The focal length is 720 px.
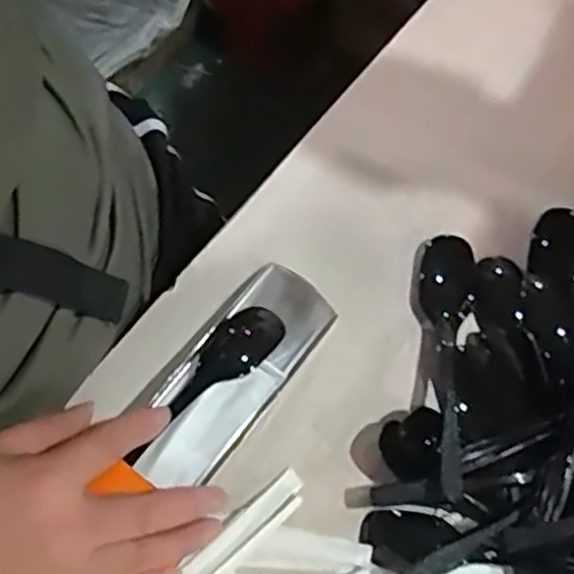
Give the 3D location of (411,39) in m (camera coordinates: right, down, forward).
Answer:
(0.081, -0.162, 0.481)

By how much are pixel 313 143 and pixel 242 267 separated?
0.091 meters

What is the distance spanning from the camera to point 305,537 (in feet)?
1.362

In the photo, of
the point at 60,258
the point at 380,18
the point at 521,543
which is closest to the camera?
the point at 60,258

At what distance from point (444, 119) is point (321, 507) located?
25.1cm

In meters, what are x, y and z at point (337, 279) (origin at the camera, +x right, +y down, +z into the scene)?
(0.031, -0.004, 0.450)

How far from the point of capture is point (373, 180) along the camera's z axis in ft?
1.510

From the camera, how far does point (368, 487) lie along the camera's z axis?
1.396 ft

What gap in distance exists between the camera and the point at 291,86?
3.482ft

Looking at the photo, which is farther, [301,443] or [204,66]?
[204,66]

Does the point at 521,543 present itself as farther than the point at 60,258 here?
Yes

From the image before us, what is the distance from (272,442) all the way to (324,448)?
1.23 inches

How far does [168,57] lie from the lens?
1117 mm

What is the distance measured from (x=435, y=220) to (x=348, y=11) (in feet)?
1.957

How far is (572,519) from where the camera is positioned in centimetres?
40.5

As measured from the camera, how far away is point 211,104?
1123mm

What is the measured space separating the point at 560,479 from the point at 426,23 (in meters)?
0.296

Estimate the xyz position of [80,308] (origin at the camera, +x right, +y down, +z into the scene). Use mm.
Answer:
(-111, 11, 379)

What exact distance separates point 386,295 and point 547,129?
5.80 inches

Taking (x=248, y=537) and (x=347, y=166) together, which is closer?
(x=248, y=537)

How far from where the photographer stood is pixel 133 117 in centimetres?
51.2

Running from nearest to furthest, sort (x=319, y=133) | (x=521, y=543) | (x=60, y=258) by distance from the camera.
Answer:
(x=60, y=258) < (x=521, y=543) < (x=319, y=133)

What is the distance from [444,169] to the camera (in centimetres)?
46.2
